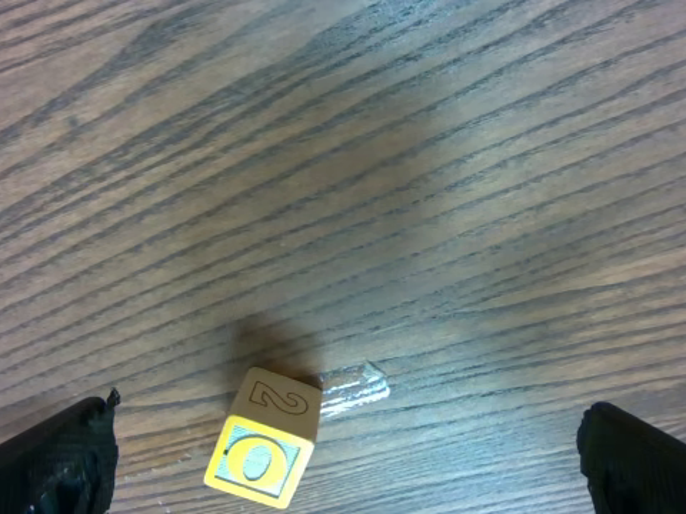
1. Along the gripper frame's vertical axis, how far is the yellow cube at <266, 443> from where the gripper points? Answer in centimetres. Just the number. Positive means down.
4.6
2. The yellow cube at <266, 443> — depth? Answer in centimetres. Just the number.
14.9
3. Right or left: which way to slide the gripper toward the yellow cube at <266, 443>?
left
